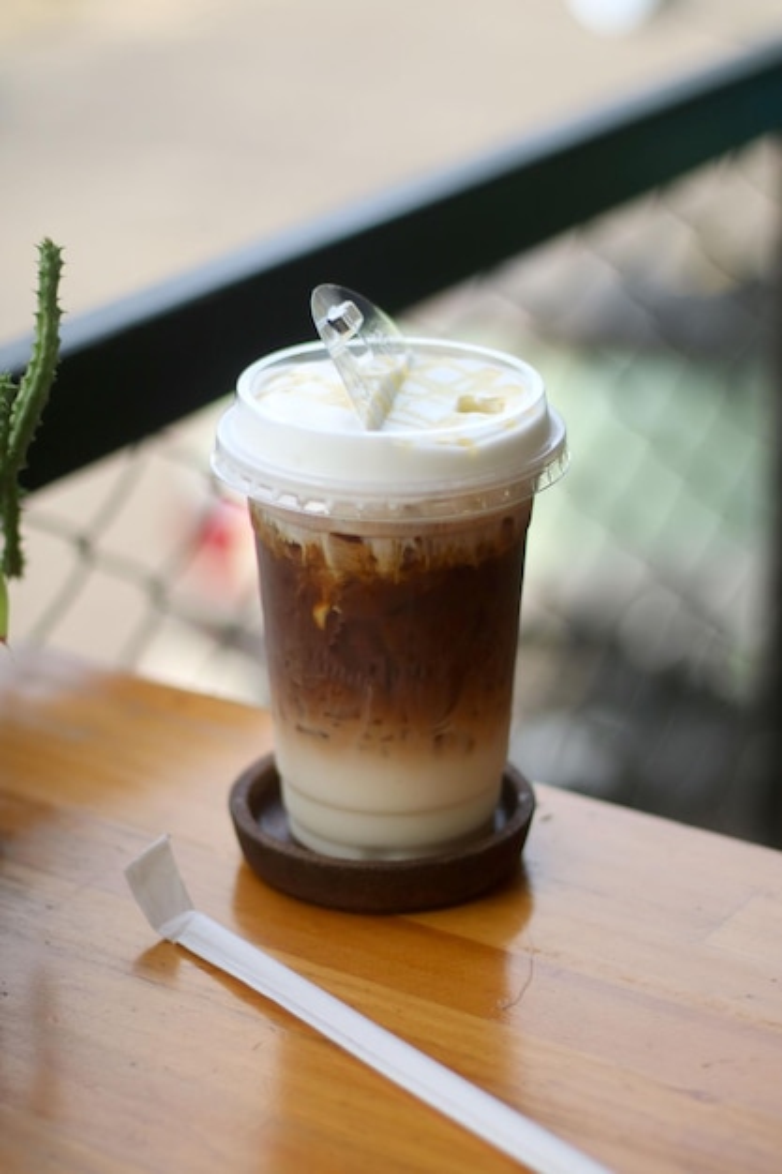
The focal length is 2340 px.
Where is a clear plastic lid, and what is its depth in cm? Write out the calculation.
Position in the image: (415, 443)
Edges: (216, 439), (561, 432)
Size in the image = sqrt((561 - 216)^2 + (439 - 432)^2) = 345 px
Actual size ≈ 9.5 cm
Depth = focal length * actual size / size in the image = 2340 * 9.5 / 345 = 64.4 cm
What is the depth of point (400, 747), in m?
0.68
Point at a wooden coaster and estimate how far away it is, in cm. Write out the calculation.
Position in the image: (375, 876)
Edges: (240, 842), (518, 861)
Size in the image = sqrt((518 - 240)^2 + (861 - 842)^2) = 279 px
Actual size ≈ 8.1 cm
Depth = focal length * actual size / size in the image = 2340 * 8.1 / 279 = 67.9 cm
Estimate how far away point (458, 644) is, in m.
0.67
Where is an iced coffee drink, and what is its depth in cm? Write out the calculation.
Position in the image: (391, 584)
Edges: (387, 857), (409, 340)
Size in the image = sqrt((409 - 387)^2 + (857 - 340)^2) = 517 px
Actual size ≈ 14.7 cm
Depth = focal length * actual size / size in the image = 2340 * 14.7 / 517 = 66.5 cm
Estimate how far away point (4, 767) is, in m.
0.75
